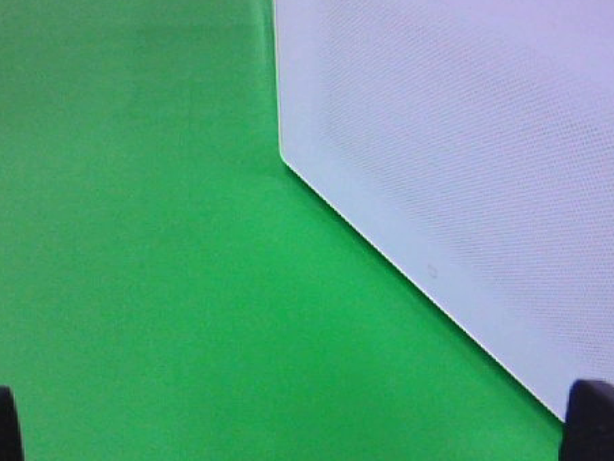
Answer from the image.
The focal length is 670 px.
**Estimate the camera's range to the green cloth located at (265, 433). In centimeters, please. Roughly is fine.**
39 cm

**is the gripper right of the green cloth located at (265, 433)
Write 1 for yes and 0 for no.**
1

